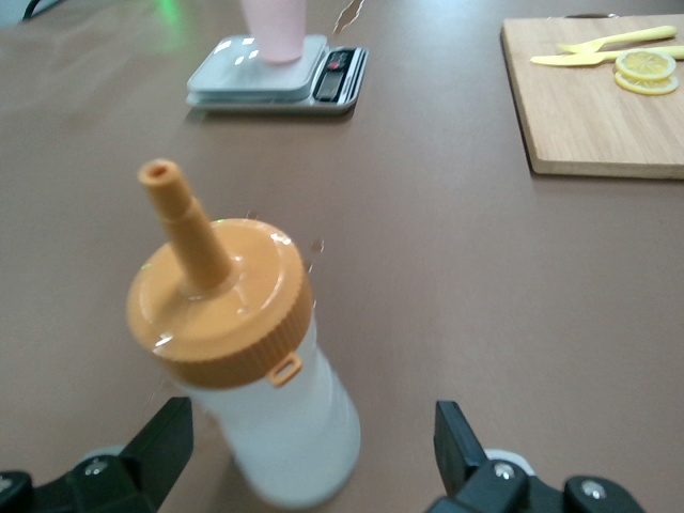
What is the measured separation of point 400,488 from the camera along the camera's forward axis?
224 millimetres

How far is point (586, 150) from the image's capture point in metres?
0.38

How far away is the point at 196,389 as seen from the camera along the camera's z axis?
0.402 feet

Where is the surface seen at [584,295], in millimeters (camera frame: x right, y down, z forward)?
(172, 27, 295)

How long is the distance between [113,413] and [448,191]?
31.3 centimetres

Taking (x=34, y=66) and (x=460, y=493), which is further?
(x=34, y=66)

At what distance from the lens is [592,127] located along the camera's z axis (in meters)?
0.40

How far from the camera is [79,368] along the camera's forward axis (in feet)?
0.94

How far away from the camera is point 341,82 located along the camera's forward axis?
490 millimetres

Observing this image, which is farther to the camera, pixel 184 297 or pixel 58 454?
pixel 58 454

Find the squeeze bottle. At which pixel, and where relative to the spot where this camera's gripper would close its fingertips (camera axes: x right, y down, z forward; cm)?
(251,362), offset (-1.5, -3.0, -4.8)

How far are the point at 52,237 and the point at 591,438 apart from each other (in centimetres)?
45.1

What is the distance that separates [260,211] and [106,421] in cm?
20.3

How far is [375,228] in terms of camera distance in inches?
13.98

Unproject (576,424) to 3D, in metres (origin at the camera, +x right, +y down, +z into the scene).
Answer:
(0.135, 0.097, 0.239)

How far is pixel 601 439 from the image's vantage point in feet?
0.76

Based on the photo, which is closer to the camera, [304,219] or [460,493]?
[460,493]

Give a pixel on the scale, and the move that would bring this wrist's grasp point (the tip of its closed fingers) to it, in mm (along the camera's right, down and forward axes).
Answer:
(275,75), offset (-70, -273, 317)

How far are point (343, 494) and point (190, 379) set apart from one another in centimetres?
15.0
